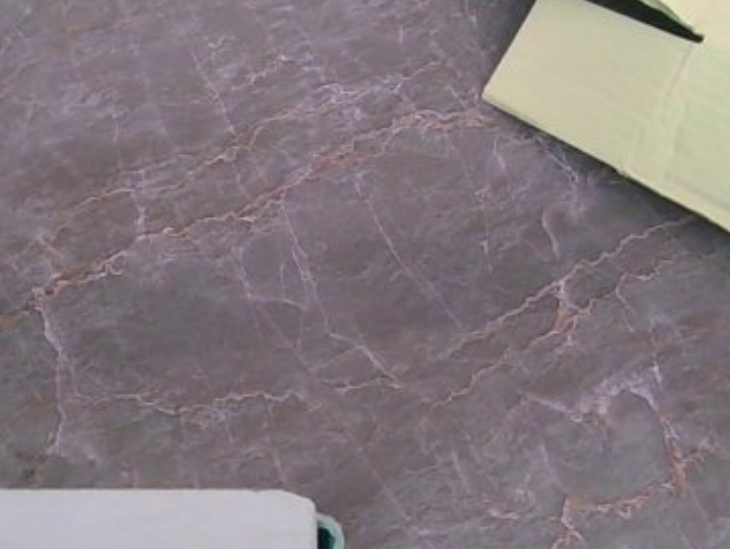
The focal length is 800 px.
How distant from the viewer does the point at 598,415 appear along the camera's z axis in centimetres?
20.6

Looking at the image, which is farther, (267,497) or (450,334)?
(450,334)

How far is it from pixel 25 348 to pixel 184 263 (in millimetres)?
48

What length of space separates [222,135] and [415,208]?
2.31 inches

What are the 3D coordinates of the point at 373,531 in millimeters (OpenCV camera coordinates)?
(2, 64, 194)

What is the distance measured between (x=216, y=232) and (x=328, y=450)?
0.219ft

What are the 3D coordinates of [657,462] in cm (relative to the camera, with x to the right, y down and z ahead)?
(7.4, 4.8, 20.3)

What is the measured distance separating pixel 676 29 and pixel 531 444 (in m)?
0.114

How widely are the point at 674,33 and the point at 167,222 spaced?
14.3cm

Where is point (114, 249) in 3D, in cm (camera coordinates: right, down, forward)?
(-6.9, -0.7, 21.5)

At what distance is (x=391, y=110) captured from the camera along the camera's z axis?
23.1 centimetres

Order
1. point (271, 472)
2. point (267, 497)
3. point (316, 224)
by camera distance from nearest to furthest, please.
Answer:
1. point (267, 497)
2. point (271, 472)
3. point (316, 224)

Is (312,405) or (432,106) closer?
(312,405)

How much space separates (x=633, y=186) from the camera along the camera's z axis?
0.743 ft

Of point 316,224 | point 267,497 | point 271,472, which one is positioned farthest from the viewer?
point 316,224

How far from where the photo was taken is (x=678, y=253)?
0.221 m

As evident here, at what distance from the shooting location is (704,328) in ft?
0.704

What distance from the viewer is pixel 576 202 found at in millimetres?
224

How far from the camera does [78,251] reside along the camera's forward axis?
8.44 inches

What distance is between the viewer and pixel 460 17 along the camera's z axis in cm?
24.1

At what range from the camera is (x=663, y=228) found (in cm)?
22.3

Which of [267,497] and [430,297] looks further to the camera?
[430,297]

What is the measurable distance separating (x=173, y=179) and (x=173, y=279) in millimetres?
29
